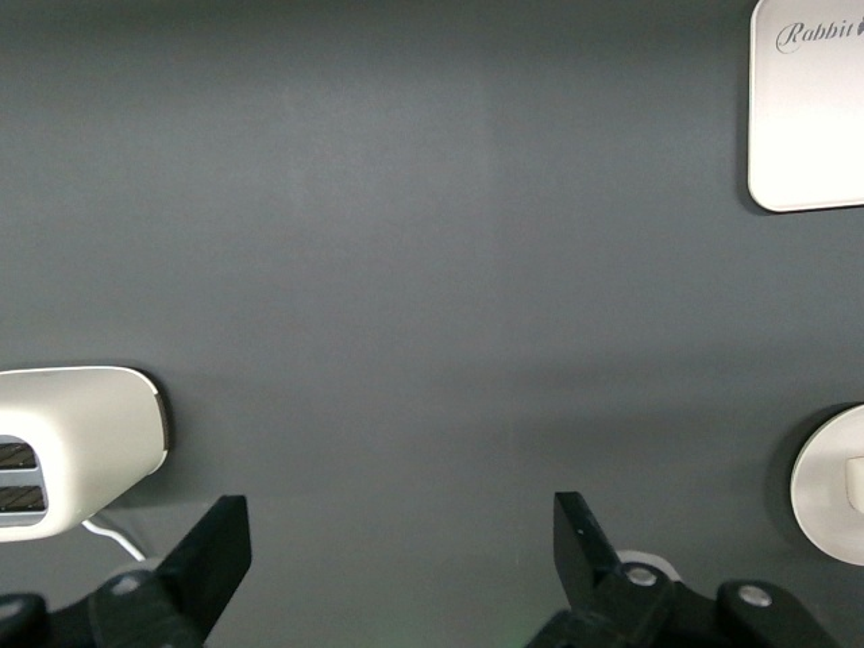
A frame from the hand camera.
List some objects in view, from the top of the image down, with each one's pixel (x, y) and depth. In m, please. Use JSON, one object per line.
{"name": "white rectangular box", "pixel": [806, 122], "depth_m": 0.534}
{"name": "white round lid", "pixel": [828, 474], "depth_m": 0.586}

